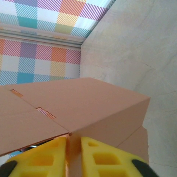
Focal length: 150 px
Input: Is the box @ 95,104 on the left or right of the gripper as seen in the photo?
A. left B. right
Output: B
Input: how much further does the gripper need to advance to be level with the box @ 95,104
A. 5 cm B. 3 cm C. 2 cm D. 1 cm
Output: A
